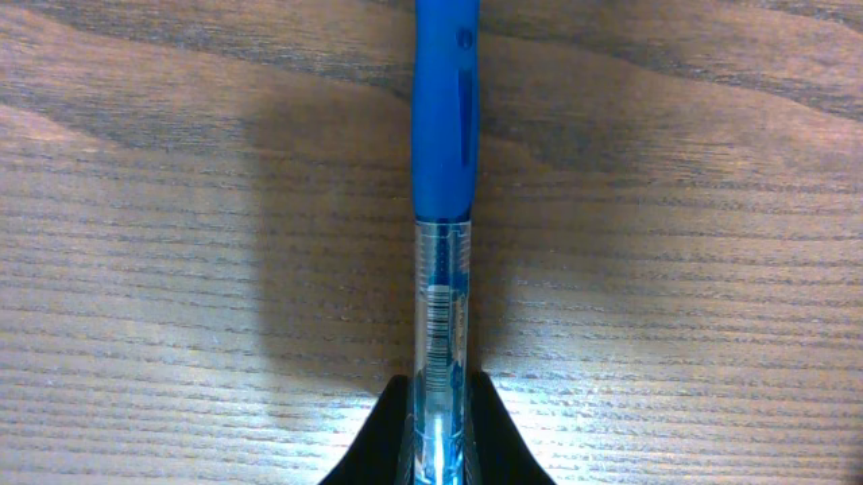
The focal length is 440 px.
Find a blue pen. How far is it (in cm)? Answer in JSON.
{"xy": [445, 125], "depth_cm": 7.6}
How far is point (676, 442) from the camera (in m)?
0.105
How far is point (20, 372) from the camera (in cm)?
9.5
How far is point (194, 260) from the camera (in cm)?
9.1
